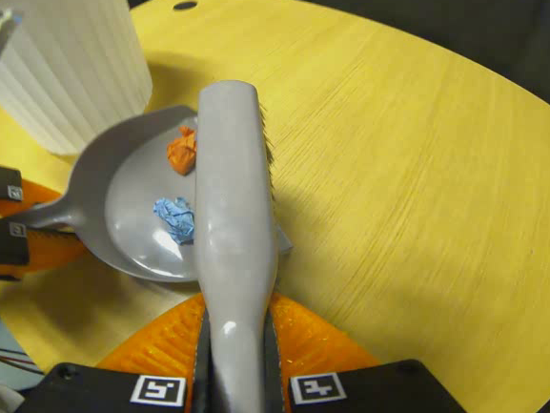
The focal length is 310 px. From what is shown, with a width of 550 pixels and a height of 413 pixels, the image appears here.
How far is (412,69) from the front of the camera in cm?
32.0

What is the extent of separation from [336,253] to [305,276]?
30 mm

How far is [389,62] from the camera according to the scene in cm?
32.4

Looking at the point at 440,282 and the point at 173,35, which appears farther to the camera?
the point at 173,35

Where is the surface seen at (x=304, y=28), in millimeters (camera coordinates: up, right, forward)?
(268, 49, 358)

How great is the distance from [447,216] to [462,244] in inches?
1.20

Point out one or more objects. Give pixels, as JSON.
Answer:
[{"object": "bin", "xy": [64, 68]}, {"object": "broom", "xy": [234, 201]}, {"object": "pan", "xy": [131, 201]}]

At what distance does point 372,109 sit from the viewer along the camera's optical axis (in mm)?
285

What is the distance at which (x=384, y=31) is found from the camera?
360mm

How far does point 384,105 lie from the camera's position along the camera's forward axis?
28.8 centimetres

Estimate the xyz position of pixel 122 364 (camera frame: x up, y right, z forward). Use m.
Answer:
(-0.061, -0.048, 0.083)

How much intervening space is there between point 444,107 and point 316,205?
0.199 metres

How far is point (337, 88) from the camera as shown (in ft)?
0.978

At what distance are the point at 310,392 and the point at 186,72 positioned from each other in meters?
0.349

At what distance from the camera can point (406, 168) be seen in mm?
253

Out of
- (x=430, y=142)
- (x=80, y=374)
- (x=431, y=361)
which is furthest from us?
(x=430, y=142)

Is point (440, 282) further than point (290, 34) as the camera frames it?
No

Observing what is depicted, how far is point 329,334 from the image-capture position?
110 millimetres
